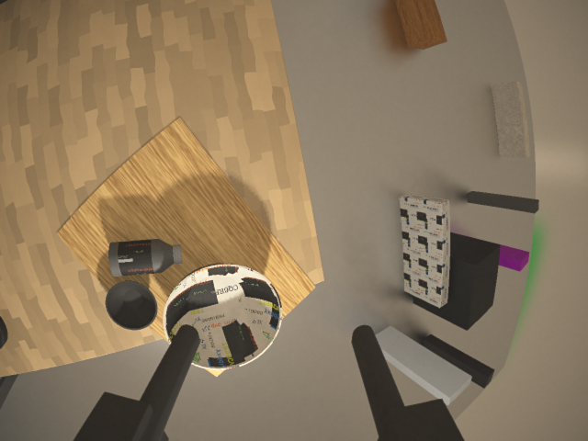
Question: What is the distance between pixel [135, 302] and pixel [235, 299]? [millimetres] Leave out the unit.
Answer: 182

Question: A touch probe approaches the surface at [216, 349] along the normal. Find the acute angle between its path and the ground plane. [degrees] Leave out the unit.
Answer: 31

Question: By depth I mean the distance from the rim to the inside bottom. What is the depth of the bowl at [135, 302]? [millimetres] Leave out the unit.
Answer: 30

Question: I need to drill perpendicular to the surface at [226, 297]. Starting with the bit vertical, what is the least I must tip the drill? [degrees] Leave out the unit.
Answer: 0

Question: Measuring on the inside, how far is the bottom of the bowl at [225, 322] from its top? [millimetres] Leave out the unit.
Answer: 74

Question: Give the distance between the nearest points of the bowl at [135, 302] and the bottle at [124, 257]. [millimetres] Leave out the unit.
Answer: 9

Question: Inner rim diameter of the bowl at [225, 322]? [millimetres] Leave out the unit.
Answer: 187

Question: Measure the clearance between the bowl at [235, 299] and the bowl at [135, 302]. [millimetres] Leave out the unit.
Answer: 23

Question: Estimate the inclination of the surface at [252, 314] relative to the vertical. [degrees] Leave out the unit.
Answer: 38

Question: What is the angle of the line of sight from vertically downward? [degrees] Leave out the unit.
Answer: 26

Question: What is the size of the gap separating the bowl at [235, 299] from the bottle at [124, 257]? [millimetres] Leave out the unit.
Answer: 21

